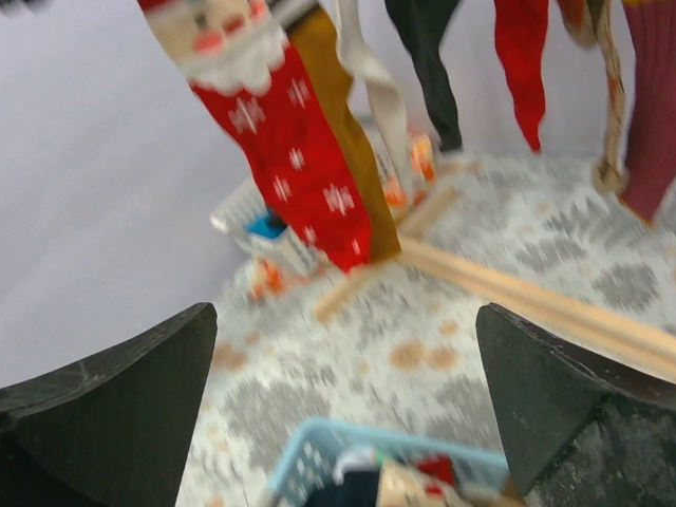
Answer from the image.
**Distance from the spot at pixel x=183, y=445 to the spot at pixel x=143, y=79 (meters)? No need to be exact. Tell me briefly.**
Looks like 0.68 m.

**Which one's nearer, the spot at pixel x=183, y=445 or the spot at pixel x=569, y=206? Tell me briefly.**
It looks like the spot at pixel x=183, y=445 is nearer.

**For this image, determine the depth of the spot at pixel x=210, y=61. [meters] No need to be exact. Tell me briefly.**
0.29 m or so.

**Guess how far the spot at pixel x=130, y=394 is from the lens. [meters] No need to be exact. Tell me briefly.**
It's about 0.09 m away.

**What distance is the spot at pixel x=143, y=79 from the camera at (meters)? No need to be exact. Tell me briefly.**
0.68 m, roughly.

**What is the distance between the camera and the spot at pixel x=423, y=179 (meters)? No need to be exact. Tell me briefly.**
The spot at pixel x=423, y=179 sits about 0.70 m away.

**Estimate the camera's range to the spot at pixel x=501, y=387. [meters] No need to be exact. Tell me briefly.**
I'd estimate 0.12 m.

